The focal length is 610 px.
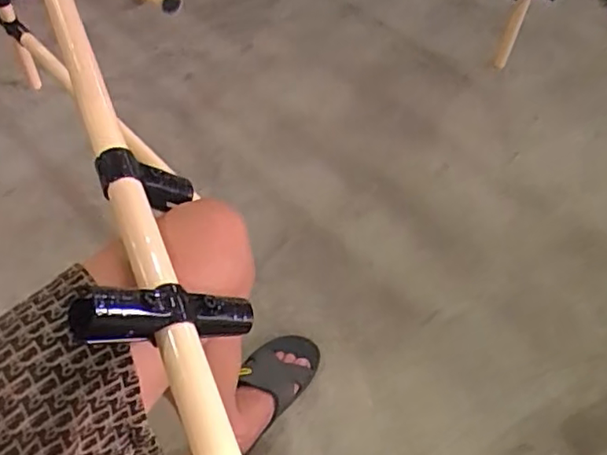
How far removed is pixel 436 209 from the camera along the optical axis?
119.5cm

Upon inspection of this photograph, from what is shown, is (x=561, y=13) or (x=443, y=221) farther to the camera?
(x=561, y=13)

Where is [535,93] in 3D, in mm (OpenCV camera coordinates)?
(539, -313, 1419)

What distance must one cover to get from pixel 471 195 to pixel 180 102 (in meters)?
0.614

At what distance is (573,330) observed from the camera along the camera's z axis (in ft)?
3.396

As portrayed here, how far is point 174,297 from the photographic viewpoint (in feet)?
1.354

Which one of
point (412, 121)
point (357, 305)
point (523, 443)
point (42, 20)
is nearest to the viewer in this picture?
point (523, 443)

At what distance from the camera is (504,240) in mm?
1151

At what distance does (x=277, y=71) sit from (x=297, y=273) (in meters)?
0.527

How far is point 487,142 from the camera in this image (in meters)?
1.308

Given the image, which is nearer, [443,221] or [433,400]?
[433,400]

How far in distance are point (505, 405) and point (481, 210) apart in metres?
0.405

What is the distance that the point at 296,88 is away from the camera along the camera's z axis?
1333mm

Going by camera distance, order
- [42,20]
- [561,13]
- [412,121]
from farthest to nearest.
[561,13] → [412,121] → [42,20]

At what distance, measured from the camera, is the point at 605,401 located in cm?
95.5

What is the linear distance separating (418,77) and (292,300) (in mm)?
663

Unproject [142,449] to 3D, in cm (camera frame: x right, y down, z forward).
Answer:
(-12.4, 17.1, 46.3)

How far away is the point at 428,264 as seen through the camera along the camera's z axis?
3.631ft

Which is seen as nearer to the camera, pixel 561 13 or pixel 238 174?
pixel 238 174

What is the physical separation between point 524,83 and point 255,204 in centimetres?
74.1

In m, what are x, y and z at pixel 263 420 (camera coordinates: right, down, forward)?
(-0.056, 0.274, 0.853)

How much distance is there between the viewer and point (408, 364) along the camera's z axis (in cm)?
98.2

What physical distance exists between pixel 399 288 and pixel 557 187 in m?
0.433
